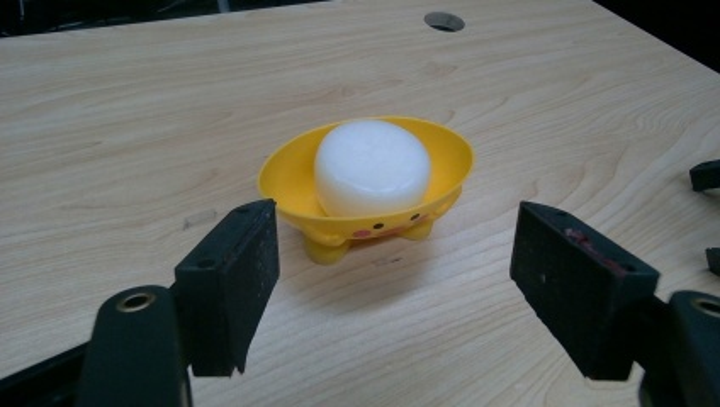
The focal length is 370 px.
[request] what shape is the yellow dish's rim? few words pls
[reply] oval
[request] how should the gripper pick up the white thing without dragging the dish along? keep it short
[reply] grip its sides above the rim, lift straight up
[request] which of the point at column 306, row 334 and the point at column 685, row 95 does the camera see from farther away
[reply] The point at column 685, row 95.
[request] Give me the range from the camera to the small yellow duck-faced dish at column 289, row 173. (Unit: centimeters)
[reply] 21.5 cm.
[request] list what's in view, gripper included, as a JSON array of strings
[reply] ["yellow footed dish with a face", "white rounded block", "light wood-grain table", "round hole in the table", "black gripper jaws"]
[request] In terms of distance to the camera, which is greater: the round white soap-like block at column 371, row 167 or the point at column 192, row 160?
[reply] The point at column 192, row 160.
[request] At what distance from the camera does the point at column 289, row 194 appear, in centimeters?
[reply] 21.3 cm.
